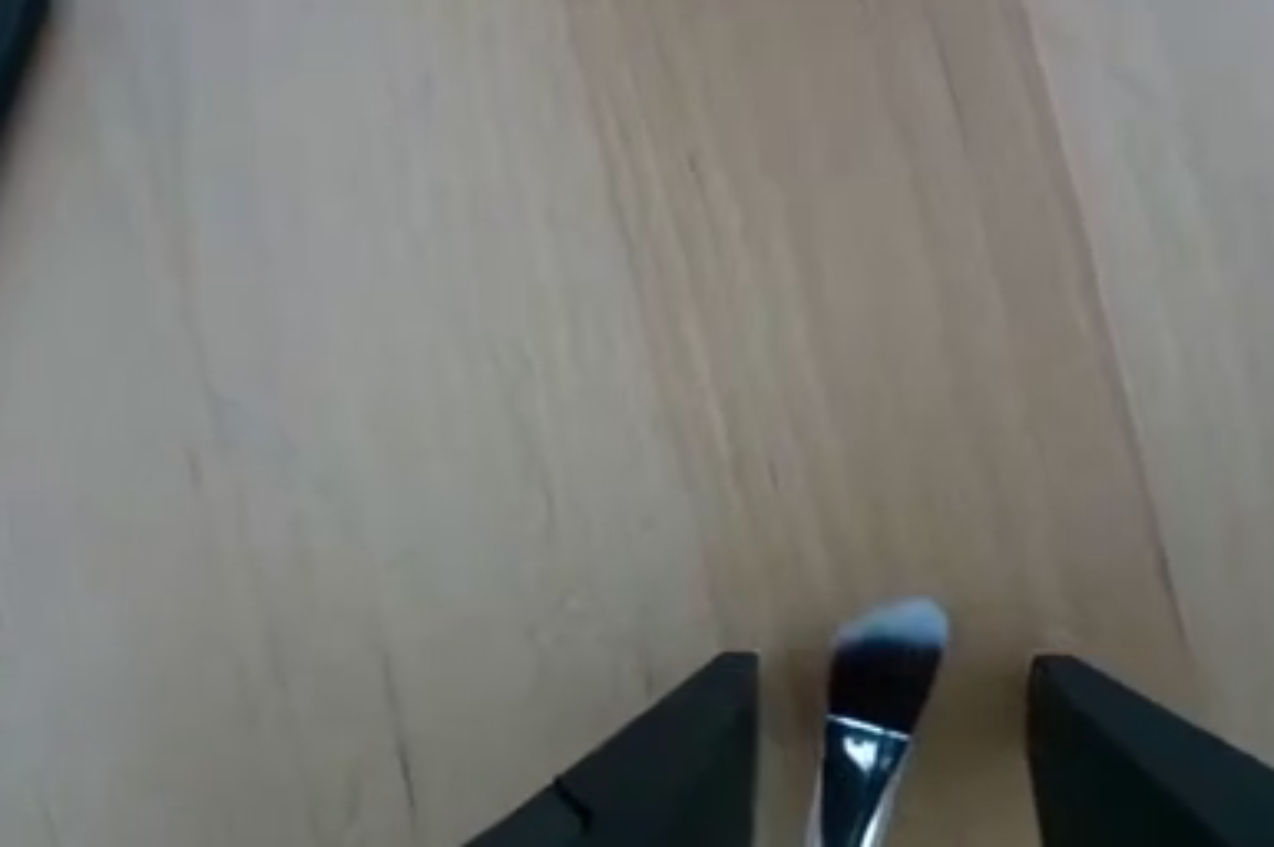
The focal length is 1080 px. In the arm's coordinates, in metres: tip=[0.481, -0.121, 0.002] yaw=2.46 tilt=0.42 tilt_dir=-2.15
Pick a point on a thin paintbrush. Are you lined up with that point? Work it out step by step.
Thin paintbrush: at (852, 775)
Spot straight below the gripper: (889, 700)
Gap right in the image ~ -0.004 m
Gap up in the image ~ -0.008 m
Image right, in the arm's axes = (cos(yaw), sin(yaw)) = (cos(2.46), sin(2.46)) = (-0.777, 0.630)
Image up, in the arm's axes = (-sin(yaw), cos(yaw)) = (-0.630, -0.777)
Move = gap right * image right + gap up * image up = -0.004 * (-0.777, 0.630) + (-0.008) * (-0.630, -0.777) = (0.008, 0.004) m
New position = tip + move = (0.481, -0.121) + (0.008, 0.004) = (0.489, -0.117) m
Distance to move = sqrt(0.008**2 + 0.004**2) = 0.009 m
Lined up (within 0.02 m)? 0.009 < 0.02, so yes
